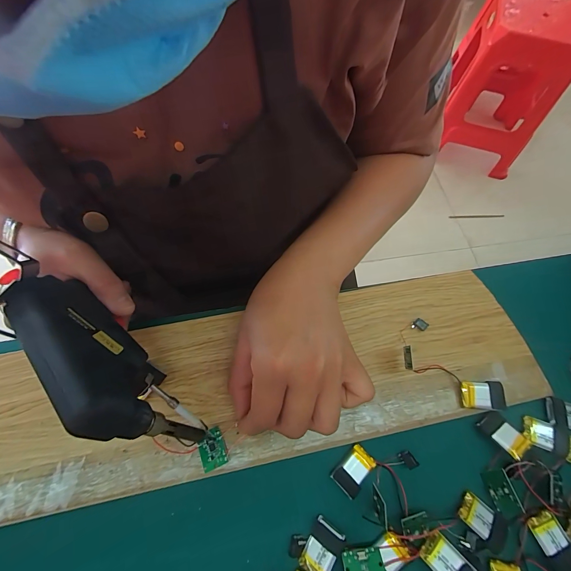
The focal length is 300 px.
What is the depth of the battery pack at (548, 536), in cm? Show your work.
Endpoints: (537, 514), (560, 551)
Actual size: about 3.1 cm
Apparent size = sqrt((560 - 537)^2 + (551 - 514)^2) = 44 px
Distance = focal length * actual size / apparent size = 300 * 3.1 / 44 = 21.1 cm
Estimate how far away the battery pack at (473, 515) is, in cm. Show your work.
Endpoints: (461, 501), (492, 528)
Actual size: about 2.9 cm
Apparent size = sqrt((492 - 461)^2 + (528 - 501)^2) = 41 px
Distance = focal length * actual size / apparent size = 300 * 2.9 / 41 = 21.2 cm
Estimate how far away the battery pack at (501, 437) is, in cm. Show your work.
Endpoints: (482, 415), (526, 452)
Actual size: about 4.3 cm
Apparent size = sqrt((526 - 482)^2 + (452 - 415)^2) = 57 px
Distance = focal length * actual size / apparent size = 300 * 4.3 / 57 = 22.6 cm
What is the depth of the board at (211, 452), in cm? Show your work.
Endpoints: (208, 429), (218, 468)
Actual size: about 2.9 cm
Apparent size = sqrt((218 - 208)^2 + (468 - 429)^2) = 40 px
Distance = focal length * actual size / apparent size = 300 * 2.9 / 40 = 21.8 cm
